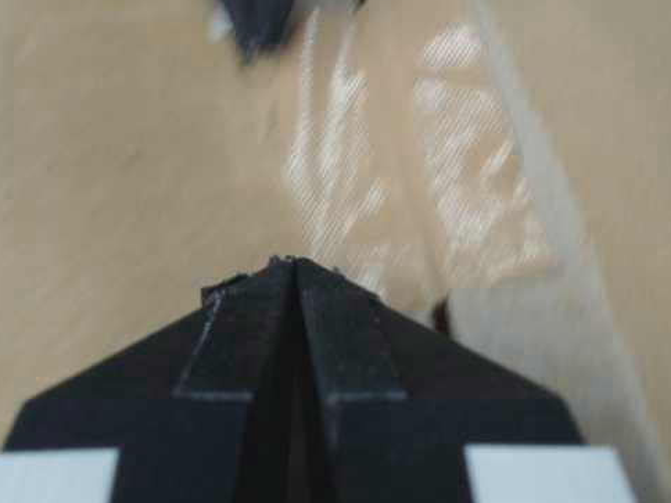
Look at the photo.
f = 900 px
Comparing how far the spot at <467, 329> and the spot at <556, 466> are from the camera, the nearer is the spot at <556, 466>.
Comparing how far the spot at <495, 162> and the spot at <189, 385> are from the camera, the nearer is the spot at <189, 385>.
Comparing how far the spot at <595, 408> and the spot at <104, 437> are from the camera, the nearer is the spot at <104, 437>.
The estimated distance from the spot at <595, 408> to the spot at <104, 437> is 4 inches.
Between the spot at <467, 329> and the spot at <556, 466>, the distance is 3 inches.
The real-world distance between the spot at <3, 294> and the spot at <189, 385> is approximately 4 inches.
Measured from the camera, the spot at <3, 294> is 7 inches away.
